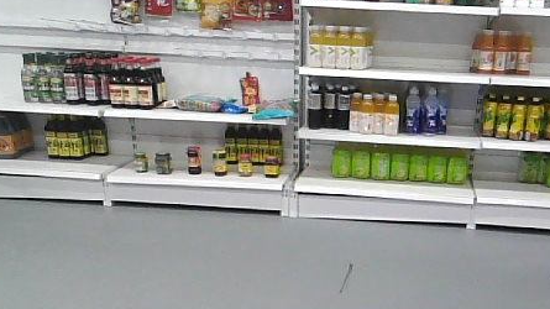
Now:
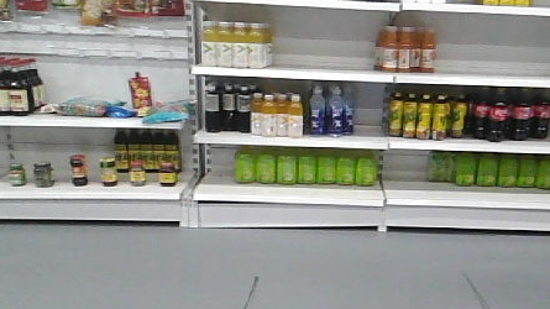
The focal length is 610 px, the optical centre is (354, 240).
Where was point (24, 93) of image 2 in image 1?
[150, 89]
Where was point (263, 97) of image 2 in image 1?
[362, 96]
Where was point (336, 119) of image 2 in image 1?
[431, 118]
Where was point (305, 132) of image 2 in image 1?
[400, 131]
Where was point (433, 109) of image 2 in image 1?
[527, 111]
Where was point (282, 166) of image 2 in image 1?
[376, 162]
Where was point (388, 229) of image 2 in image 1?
[477, 226]
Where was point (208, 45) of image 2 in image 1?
[314, 47]
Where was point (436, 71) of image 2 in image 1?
[532, 73]
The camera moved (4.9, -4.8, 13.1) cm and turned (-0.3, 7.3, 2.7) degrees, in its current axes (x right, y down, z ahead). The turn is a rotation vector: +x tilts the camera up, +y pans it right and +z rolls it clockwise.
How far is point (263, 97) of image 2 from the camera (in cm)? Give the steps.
Match in image 1: (362, 96)
Lens distortion: small
With the camera's turn undone = (362, 96) rotated by (0.3, -7.3, -2.7) degrees = (277, 93)
Shift in x = 277 - 263 = 14 px
Pixels from centre = 277 - 354 = -77 px
Depth = (focal length × move right - pixels from centre × move ahead) / shift = (610 × 4.9 - (-77) × 13.1) / 14 = (2989 - (-1008.7)) / 14 = 3997.7 / 14 = 285.6 cm
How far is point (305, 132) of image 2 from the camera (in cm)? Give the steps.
Match in image 1: (400, 131)
Lens distortion: small
With the camera's turn undone = (400, 131) rotated by (0.3, -7.3, -2.7) degrees = (317, 128)
Shift in x = 317 - 305 = 12 px
Pixels from centre = 317 - 354 = -37 px
Depth = (focal length × move right - pixels from centre × move ahead) / shift = (610 × 4.9 - (-37) × 13.1) / 12 = (2989 - (-484.7)) / 12 = 3473.7 / 12 = 289.5 cm
